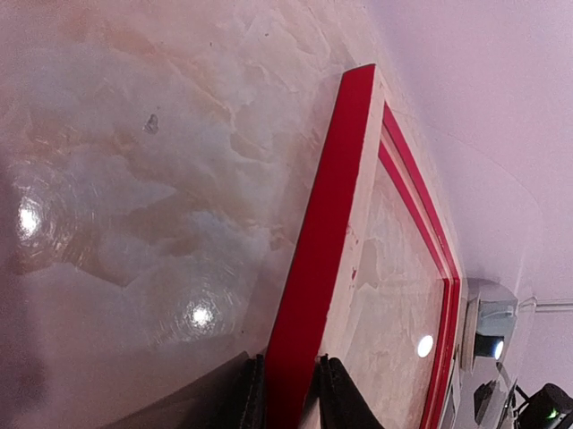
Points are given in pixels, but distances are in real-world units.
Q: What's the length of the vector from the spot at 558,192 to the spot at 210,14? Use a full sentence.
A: As the crow flies, the spot at 558,192 to the spot at 210,14 is 503 millimetres.
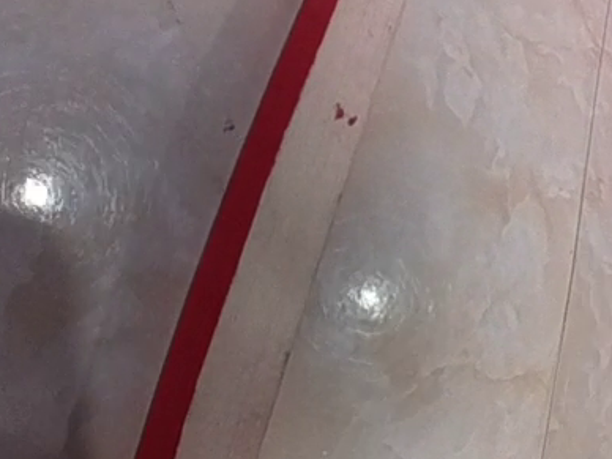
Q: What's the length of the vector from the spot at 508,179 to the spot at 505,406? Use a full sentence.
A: As the crow flies, the spot at 508,179 to the spot at 505,406 is 68 millimetres.
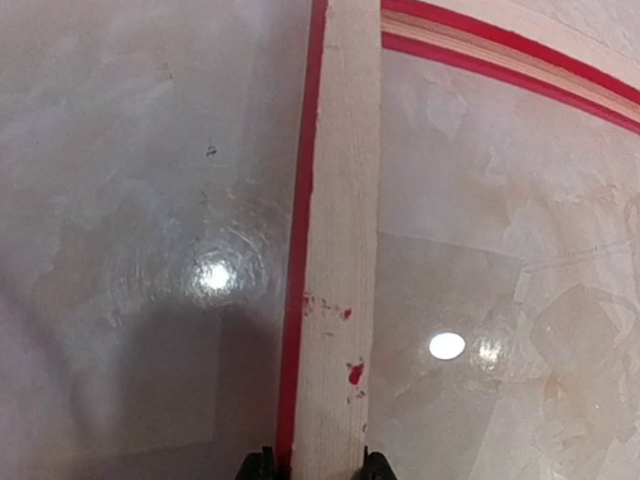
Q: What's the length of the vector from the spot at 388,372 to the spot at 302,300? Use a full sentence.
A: As the crow flies, the spot at 388,372 to the spot at 302,300 is 36 millimetres.
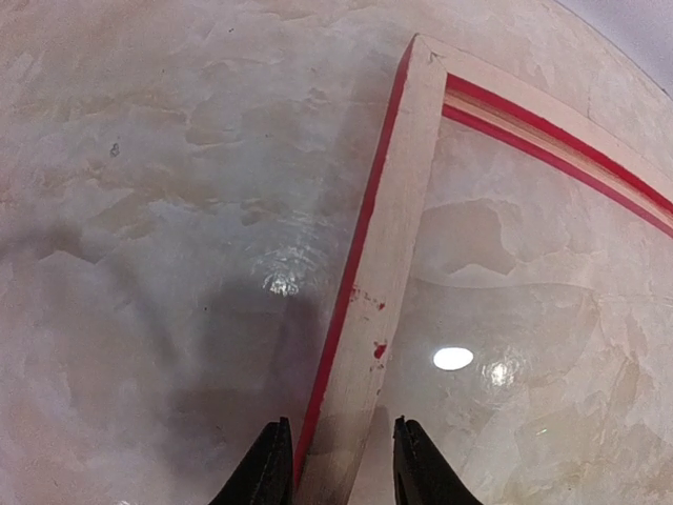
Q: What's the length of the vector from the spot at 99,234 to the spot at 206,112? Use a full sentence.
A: As the crow flies, the spot at 99,234 to the spot at 206,112 is 58 millimetres.
